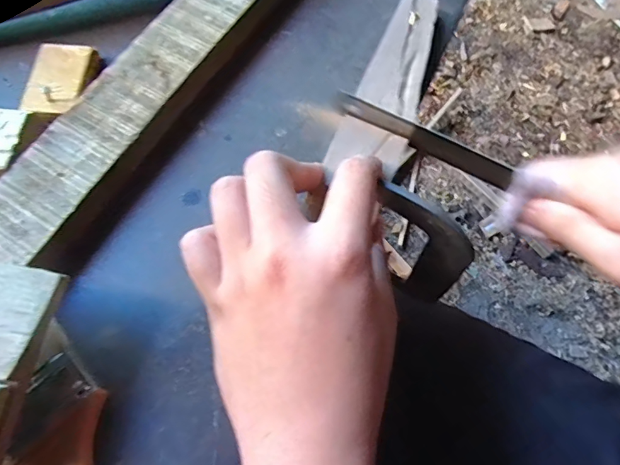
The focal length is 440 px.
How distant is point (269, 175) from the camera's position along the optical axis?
7.70 inches

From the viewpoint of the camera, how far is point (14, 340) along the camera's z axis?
0.588 feet

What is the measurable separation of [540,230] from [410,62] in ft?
0.417

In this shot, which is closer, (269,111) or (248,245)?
(248,245)

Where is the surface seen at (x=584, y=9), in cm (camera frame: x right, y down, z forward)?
(86.2, -70.0, 139.6)

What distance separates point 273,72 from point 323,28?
0.163ft

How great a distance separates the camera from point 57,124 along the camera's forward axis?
251mm

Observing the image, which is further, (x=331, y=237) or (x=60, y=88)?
(x=60, y=88)

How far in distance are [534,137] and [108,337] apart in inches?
48.37

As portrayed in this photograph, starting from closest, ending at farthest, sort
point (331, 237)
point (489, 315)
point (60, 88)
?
1. point (331, 237)
2. point (60, 88)
3. point (489, 315)

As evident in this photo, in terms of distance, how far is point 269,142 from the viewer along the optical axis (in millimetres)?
268

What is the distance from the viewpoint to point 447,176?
1.081m

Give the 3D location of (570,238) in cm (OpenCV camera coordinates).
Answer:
(13.6, 0.3, 23.2)

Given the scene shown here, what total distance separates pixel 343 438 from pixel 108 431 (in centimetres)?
11.3

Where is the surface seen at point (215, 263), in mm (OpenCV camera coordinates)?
(-43, 14, 201)

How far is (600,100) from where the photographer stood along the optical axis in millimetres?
1247

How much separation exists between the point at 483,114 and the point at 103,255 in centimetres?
118.6

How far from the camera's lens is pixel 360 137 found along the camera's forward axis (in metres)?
0.259

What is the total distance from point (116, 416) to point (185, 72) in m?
0.190

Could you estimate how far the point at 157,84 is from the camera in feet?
0.847

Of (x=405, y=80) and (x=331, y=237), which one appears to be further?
(x=405, y=80)

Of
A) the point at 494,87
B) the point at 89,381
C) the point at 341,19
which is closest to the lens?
the point at 89,381

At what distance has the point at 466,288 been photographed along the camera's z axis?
3.289 feet
